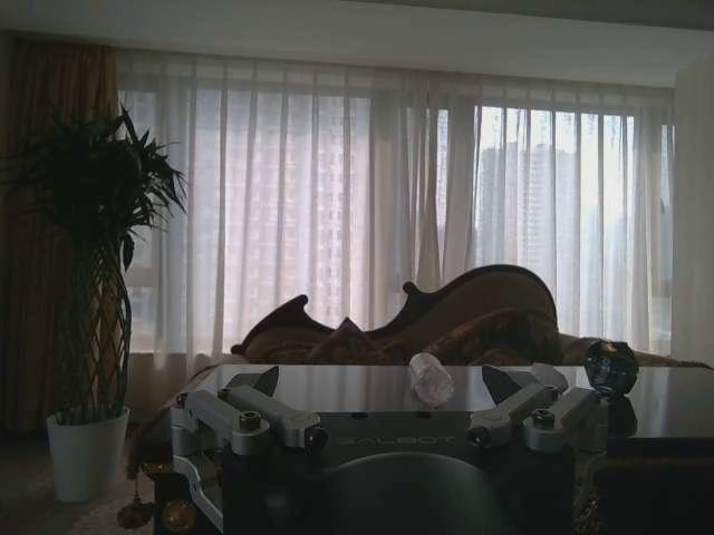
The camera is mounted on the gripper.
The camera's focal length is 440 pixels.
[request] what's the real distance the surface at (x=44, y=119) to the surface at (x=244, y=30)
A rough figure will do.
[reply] 1.3 m
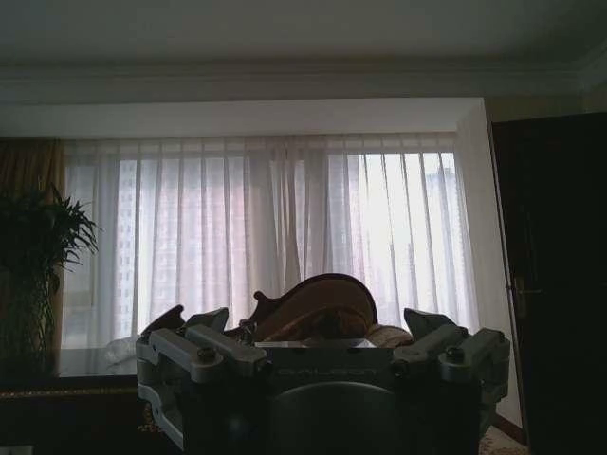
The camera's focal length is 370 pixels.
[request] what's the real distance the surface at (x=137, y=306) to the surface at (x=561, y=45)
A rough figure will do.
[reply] 3.6 m
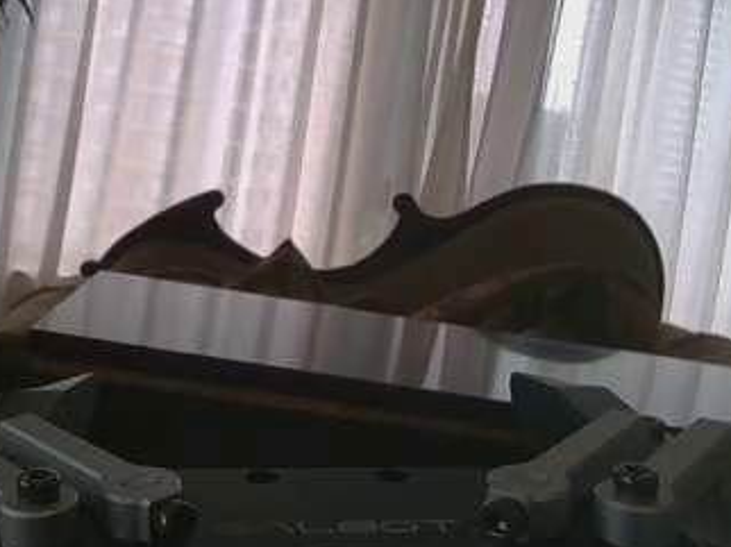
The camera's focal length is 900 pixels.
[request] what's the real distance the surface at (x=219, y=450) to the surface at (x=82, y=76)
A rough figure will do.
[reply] 2.3 m
